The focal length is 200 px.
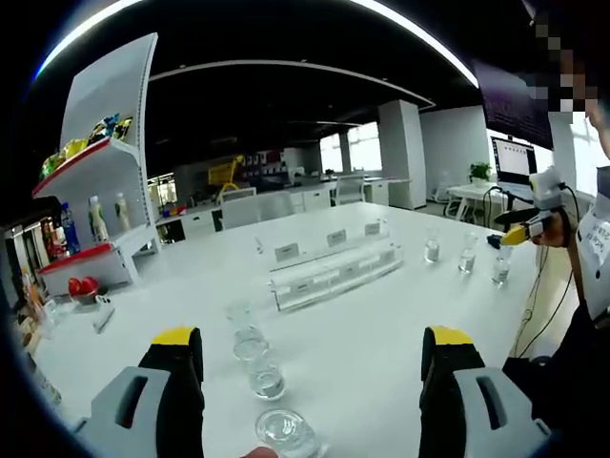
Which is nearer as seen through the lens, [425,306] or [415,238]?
[425,306]

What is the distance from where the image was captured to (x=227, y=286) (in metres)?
0.484

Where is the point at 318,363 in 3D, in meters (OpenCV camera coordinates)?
(0.011, 0.189, 0.249)

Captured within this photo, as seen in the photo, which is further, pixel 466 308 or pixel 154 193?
pixel 154 193

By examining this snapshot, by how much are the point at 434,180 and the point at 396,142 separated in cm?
163.5

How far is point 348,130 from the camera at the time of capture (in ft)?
17.691

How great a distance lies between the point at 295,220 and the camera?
1087mm

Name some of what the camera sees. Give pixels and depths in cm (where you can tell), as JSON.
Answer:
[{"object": "white table", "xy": [381, 324], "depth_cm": 30.6}, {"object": "clear reagent rack", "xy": [334, 272]}]

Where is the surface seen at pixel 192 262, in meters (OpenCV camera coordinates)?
(-0.447, 0.112, 0.657)

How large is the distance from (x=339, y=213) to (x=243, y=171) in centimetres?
430.3

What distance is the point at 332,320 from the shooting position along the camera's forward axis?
34.0cm

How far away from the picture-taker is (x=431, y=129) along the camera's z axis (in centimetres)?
415.3

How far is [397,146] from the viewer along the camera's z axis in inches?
154.98

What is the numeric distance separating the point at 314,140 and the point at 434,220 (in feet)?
17.387

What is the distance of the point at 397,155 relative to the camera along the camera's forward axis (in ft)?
13.128

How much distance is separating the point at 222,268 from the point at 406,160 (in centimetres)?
435.6

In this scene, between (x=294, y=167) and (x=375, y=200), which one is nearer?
(x=375, y=200)

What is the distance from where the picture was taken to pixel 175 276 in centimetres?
55.6
